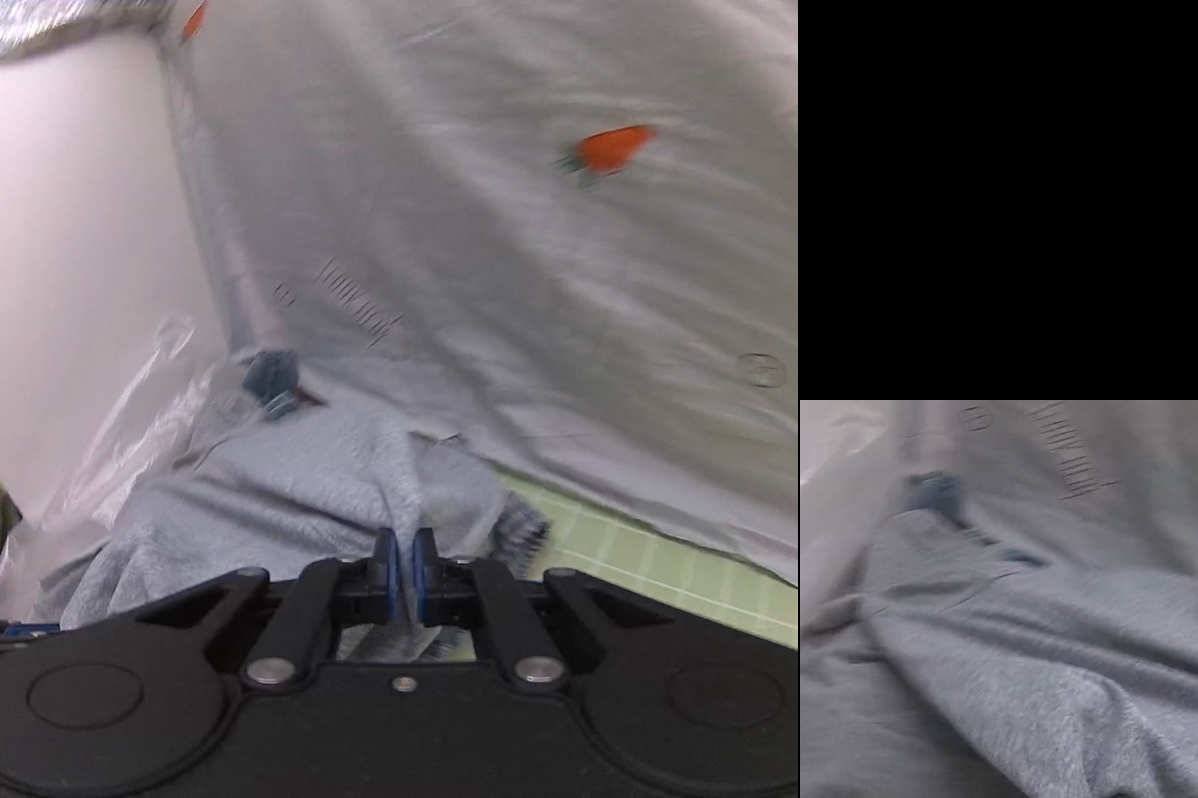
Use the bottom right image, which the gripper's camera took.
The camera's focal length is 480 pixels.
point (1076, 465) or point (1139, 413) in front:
Point (1139, 413)
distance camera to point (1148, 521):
48 centimeters
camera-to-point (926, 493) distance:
52 centimeters
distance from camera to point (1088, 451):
49 centimeters
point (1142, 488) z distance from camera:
47 centimeters
